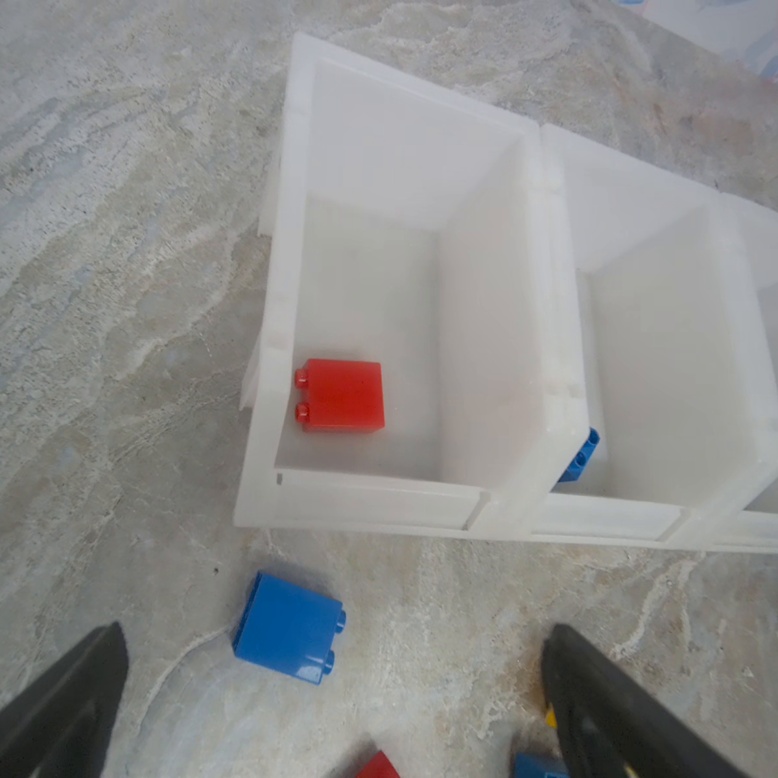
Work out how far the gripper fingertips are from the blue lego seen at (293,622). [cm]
9.6
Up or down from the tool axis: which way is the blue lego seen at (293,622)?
down
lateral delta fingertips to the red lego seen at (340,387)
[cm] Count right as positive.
0.3
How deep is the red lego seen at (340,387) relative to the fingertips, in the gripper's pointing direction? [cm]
12.6
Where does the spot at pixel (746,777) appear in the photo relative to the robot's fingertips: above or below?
below
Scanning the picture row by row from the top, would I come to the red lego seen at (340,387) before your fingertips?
yes
